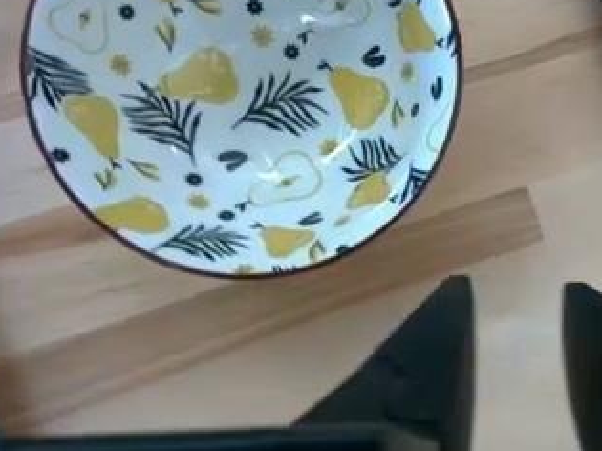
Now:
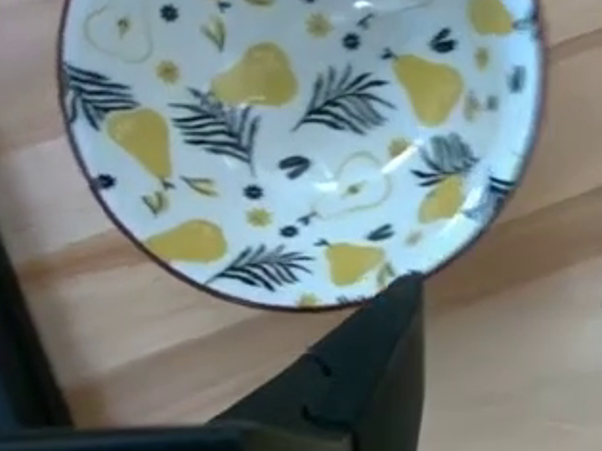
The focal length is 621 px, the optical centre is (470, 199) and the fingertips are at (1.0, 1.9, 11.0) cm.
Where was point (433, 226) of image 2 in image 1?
[360, 211]
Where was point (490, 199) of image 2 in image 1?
[410, 186]
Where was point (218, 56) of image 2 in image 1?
[167, 55]
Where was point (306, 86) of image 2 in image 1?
[248, 88]
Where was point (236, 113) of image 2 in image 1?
[179, 108]
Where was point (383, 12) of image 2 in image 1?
[322, 27]
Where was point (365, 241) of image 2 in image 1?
[296, 226]
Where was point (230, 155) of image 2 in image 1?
[173, 145]
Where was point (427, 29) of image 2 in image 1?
[360, 45]
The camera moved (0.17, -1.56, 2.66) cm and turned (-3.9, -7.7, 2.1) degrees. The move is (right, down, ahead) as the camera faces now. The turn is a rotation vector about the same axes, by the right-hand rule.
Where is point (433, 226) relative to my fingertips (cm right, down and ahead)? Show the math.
Match in image 1: (360, 211)
Lens distortion: small
Corrected for the turn = (360, 211) rotated by (3.9, 7.7, -2.1) degrees = (444, 171)
Parallax in y = 171 - 226 = -55 px
Pixels from centre = 171 - 199 = -28 px
Depth = (focal length * move down - pixels from centre * move ahead) / parallax = (621 * (-1.56) - (-28) * 2.66) / (-55) = (-968.76 - (-74.48)) / (-55) = -894.28 / (-55) = 16.3 cm
Right of the camera = (x - centre x) * depth / focal length = (433 - 470) * 16.3 / 621 = -1.0 cm
Down from the camera = (y - centre y) * depth / focal length = (226 - 199) * 16.3 / 621 = 0.7 cm
From the fingertips = (right, down, depth) - fingertips = (-1.0, 0.7, 16.3) - (1.0, 1.9, 11.0) = (-2.0, -1.2, 5.3) cm
Between the fingers? no
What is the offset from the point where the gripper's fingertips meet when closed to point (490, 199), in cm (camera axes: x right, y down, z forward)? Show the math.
Match in image 1: (410, 186)
Lens distortion: small
Corrected for the turn = (410, 186) rotated by (3.9, 7.7, -2.1) degrees = (492, 144)
Parallax in y = 144 - 199 = -55 px
Pixels from centre = 144 - 199 = -55 px
Depth = (focal length * move down - pixels from centre * move ahead) / parallax = (621 * (-1.56) - (-55) * 2.66) / (-55) = (-968.76 - (-146.3)) / (-55) = -822.46 / (-55) = 15.0 cm
Right of the camera = (x - centre x) * depth / focal length = (490 - 470) * 15.0 / 621 = 0.5 cm
Down from the camera = (y - centre y) * depth / focal length = (199 - 199) * 15.0 / 621 = 0.0 cm
From the fingertips = (right, down, depth) - fingertips = (0.5, 0.0, 15.0) - (1.0, 1.9, 11.0) = (-0.5, -1.9, 4.0) cm
Between the fingers? no
